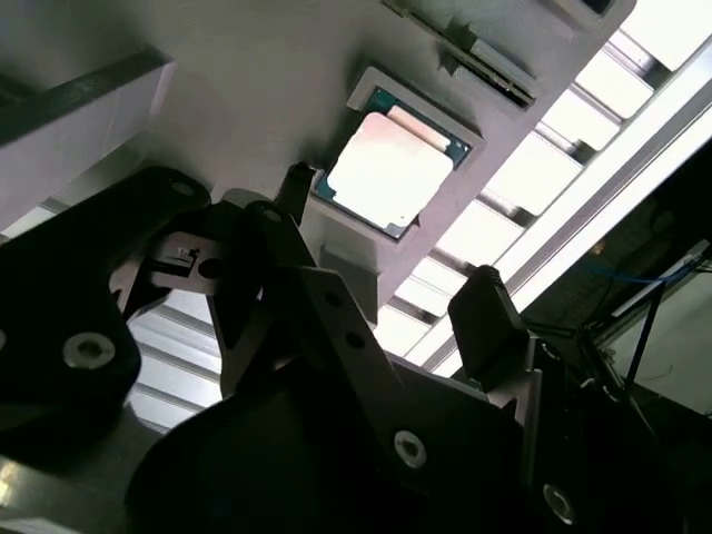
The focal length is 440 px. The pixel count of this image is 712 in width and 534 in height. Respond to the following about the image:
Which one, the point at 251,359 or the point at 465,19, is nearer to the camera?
the point at 251,359

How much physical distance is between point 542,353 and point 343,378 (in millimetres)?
66

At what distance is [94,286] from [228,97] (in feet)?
0.444

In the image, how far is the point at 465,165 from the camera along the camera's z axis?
0.610ft

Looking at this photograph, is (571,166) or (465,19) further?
(571,166)

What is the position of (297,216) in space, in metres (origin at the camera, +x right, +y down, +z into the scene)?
(-0.017, -0.014, 0.129)

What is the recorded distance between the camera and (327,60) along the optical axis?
17.5cm

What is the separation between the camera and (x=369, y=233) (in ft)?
0.678

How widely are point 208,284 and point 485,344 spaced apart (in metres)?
0.080

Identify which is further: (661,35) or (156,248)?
(661,35)

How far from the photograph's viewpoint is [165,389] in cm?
30.8

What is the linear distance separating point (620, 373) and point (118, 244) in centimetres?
147.9

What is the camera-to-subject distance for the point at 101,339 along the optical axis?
0.210 ft

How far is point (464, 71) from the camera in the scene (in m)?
0.153

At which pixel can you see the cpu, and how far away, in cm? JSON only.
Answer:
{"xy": [389, 167], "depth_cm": 18.4}

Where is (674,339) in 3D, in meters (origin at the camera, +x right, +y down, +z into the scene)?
(0.883, 0.207, 1.201)

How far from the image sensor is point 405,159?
182 mm

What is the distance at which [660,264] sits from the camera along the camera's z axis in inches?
47.67
